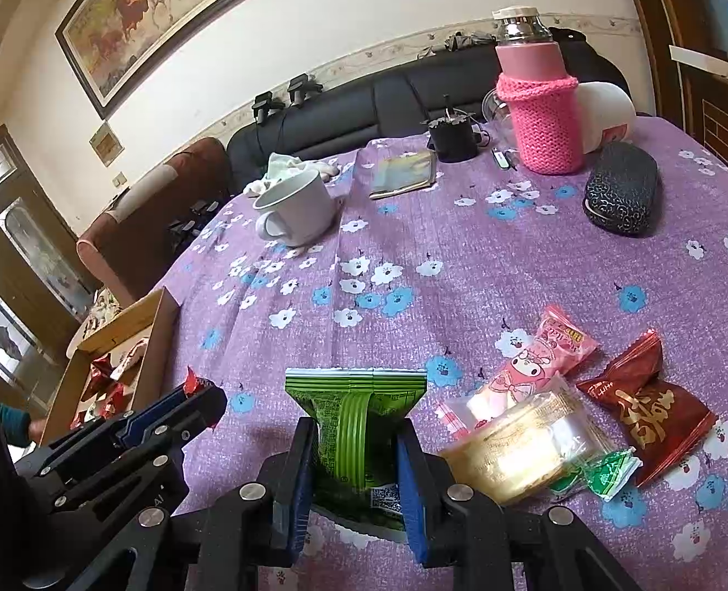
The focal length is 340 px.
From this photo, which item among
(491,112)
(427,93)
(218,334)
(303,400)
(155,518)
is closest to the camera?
(155,518)

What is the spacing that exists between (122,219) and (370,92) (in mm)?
1154

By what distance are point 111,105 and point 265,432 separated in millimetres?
2572

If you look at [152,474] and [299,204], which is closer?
[152,474]

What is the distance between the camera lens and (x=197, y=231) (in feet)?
4.398

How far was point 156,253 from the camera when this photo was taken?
51.08 inches

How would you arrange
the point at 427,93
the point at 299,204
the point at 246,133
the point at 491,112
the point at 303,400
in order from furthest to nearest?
the point at 246,133 > the point at 427,93 > the point at 491,112 > the point at 299,204 > the point at 303,400

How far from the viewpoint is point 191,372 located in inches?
6.93

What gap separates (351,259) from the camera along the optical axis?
1.005ft

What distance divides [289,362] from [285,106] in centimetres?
165.1

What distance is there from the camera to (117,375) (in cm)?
30.8

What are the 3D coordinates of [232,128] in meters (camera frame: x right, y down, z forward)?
(-0.727, -0.979, 1.661)

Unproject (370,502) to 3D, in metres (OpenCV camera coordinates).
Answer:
(0.003, 0.066, 0.095)

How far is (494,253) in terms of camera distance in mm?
246

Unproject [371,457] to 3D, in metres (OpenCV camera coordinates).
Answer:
(0.003, 0.053, 0.102)

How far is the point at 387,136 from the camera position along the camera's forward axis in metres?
1.282

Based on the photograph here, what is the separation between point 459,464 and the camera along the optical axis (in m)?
0.130

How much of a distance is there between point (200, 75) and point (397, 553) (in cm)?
212.0

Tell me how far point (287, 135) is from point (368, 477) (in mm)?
1557

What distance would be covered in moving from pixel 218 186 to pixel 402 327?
1712 millimetres

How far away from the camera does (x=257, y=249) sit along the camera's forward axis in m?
0.436

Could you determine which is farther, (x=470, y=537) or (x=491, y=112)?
(x=491, y=112)

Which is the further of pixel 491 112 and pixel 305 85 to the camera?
pixel 305 85
